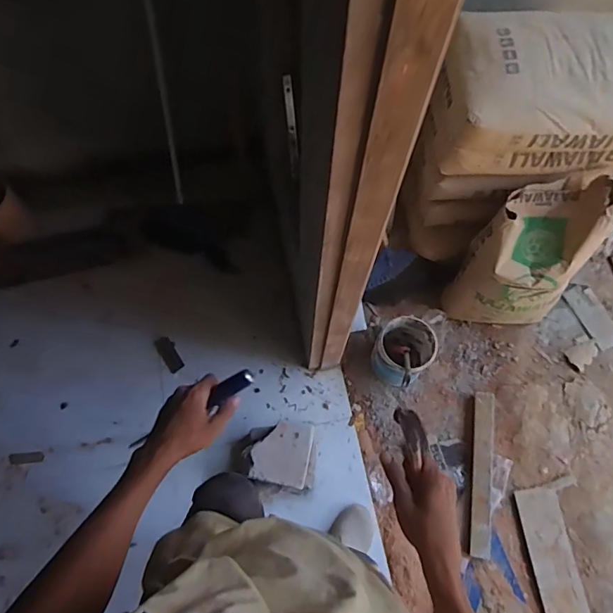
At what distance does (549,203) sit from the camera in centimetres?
137.0

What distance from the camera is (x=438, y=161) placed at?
1319 mm

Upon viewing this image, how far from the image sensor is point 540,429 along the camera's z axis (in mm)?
1497

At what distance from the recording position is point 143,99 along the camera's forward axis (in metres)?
1.481

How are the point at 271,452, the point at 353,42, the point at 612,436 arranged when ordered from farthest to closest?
the point at 612,436 > the point at 271,452 > the point at 353,42

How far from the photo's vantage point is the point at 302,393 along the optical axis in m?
1.540

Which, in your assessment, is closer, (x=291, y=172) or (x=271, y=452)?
(x=271, y=452)

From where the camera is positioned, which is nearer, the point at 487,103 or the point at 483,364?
the point at 487,103

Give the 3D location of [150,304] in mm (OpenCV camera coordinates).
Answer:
(-538, -7, 1626)

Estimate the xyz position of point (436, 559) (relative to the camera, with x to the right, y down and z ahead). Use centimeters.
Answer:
(14.7, 28.5, 53.1)

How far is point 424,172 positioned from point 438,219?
17.0 cm

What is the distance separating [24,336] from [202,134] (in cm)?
89.5

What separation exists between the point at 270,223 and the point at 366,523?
0.995 m

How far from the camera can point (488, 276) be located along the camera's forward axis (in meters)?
1.446

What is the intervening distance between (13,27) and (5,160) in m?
0.420

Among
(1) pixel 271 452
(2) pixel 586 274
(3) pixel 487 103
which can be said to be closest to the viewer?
(3) pixel 487 103

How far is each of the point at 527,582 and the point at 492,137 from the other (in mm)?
1252

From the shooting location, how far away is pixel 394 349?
1547 mm

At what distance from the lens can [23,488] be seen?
1.437m

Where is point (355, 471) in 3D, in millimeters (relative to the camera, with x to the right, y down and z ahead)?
(154, 516, 1475)

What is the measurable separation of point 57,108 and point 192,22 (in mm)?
502

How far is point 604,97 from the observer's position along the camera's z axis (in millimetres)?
1152

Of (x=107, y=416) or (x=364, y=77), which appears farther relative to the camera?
(x=107, y=416)
